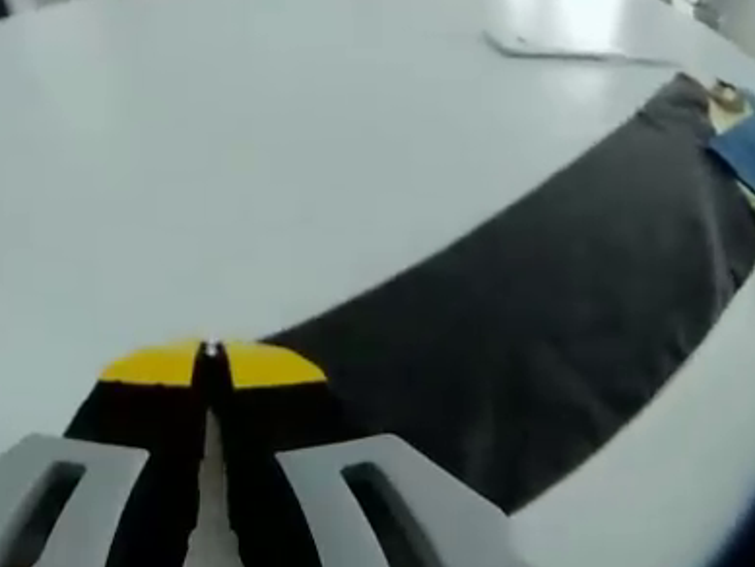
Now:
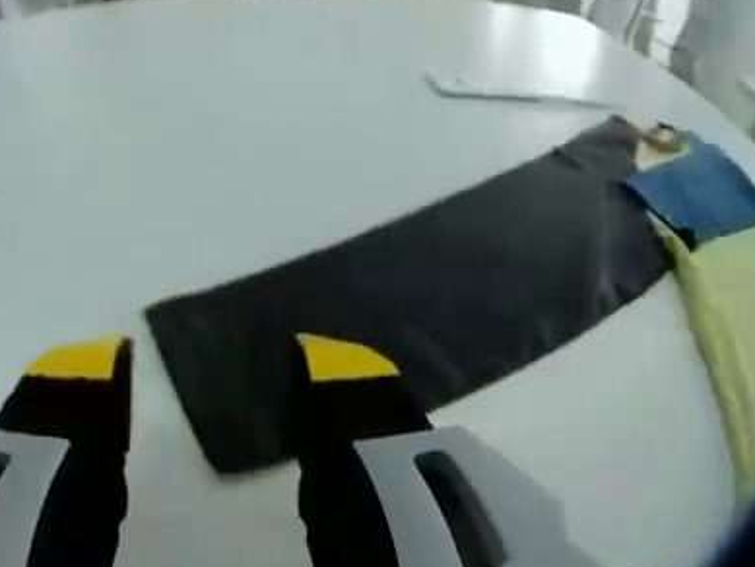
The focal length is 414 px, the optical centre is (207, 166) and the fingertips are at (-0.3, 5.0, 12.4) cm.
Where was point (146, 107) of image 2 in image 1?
[169, 90]
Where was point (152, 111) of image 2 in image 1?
[176, 94]
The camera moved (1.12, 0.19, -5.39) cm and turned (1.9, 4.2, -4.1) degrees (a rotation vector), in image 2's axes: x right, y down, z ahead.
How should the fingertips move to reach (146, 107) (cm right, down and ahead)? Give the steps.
In image 1: (169, 90)
Lens distortion: small
Without the rotation = (169, 90) rotated by (-1.9, -4.2, 4.1) degrees = (144, 100)
Disparity in y = 100 - 107 = -7 px, too small to triangulate
Depth ≈ 36.4 cm
Right of the camera ≈ -5.5 cm
Down from the camera ≈ -5.3 cm
From the fingertips = (right, down, depth) - fingertips = (-5.5, -5.3, 36.4) - (-0.3, 5.0, 12.4) = (-5.2, -10.3, 24.0) cm
Between the fingers? no
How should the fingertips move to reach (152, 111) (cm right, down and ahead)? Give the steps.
In image 1: (176, 94)
Lens distortion: small
Without the rotation = (176, 94) rotated by (-1.9, -4.2, 4.1) degrees = (150, 104)
Disparity in y = 104 - 111 = -7 px, too small to triangulate
Depth ≈ 35.3 cm
Right of the camera ≈ -4.8 cm
Down from the camera ≈ -4.8 cm
From the fingertips = (right, down, depth) - fingertips = (-4.8, -4.8, 35.3) - (-0.3, 5.0, 12.4) = (-4.5, -9.8, 22.9) cm
Between the fingers? no
